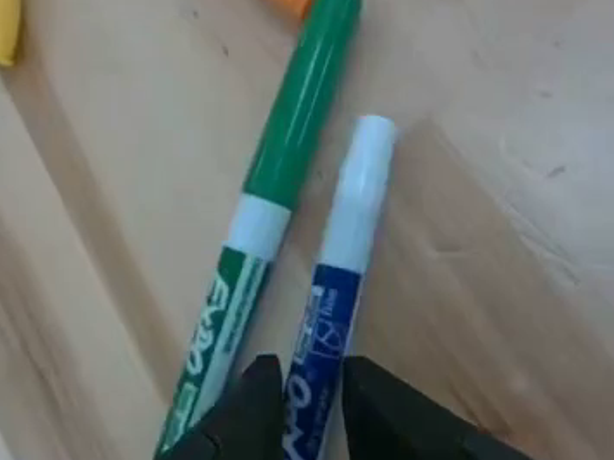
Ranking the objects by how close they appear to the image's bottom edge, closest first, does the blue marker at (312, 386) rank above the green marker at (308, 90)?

Yes.

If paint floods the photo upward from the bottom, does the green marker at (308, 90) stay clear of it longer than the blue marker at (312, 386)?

Yes.

